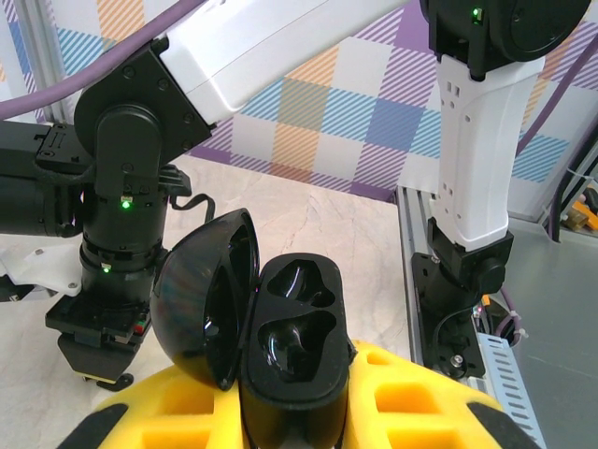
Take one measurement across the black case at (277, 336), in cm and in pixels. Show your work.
True span: about 4.5 cm
Edges: (183, 239), (346, 408)
Span in the image = sqrt((346 - 183)^2 + (408 - 239)^2) = 235 px
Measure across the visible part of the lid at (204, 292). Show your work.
True span: about 1.9 cm
Edges: (157, 281), (247, 302)
Span in the image = sqrt((247 - 157)^2 + (302 - 281)^2) = 92 px
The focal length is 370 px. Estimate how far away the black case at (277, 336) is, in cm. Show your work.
Depth = focal length * true span / span in the image = 370 * 4.5 / 235 = 7.1 cm
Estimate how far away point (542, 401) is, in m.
0.413
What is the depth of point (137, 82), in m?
0.197
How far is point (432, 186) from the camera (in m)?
0.746
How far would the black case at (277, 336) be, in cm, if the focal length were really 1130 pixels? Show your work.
Depth = focal length * true span / span in the image = 1130 * 4.5 / 235 = 21.6 cm
